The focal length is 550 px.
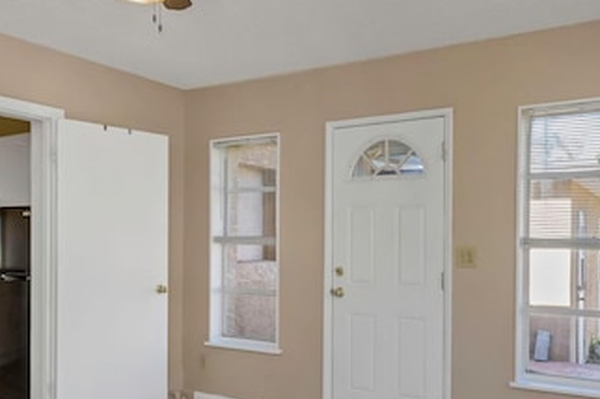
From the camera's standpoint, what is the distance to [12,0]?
3.13 m

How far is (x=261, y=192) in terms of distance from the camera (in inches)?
172

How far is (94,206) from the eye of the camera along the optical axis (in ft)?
13.1

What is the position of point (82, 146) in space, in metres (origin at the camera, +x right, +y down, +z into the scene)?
(-1.41, -0.34, 3.94)

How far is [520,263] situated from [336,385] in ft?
5.07

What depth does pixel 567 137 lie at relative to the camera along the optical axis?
9.70 ft

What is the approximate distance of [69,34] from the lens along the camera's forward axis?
3.60 m

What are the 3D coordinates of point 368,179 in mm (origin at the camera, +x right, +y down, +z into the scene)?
(477, -128, 3684)

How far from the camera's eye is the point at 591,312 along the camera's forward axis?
281cm

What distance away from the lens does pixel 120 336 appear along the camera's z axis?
406cm

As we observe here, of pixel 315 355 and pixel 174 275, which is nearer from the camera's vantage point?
pixel 315 355

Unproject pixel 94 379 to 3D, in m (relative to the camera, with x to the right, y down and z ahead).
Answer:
(-1.35, 1.22, 3.91)

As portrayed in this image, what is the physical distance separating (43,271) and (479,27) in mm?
3144

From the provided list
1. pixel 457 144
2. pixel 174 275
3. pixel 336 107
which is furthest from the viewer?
pixel 174 275

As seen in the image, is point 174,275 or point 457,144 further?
point 174,275

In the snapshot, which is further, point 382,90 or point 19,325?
point 19,325

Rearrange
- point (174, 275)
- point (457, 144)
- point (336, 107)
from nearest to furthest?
point (457, 144) → point (336, 107) → point (174, 275)

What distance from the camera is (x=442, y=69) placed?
338 centimetres

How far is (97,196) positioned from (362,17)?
2.20m

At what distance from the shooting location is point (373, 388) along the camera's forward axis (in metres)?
3.56

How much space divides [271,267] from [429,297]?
1357mm

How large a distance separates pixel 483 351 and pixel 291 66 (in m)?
2.34

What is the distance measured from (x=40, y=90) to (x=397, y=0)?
2397 mm
